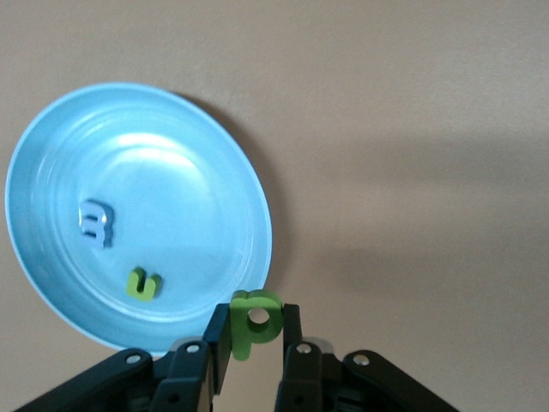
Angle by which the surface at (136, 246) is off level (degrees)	0 deg
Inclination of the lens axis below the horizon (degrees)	75 deg
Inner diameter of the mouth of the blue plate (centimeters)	18.5 cm
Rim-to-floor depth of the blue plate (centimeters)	2.3 cm
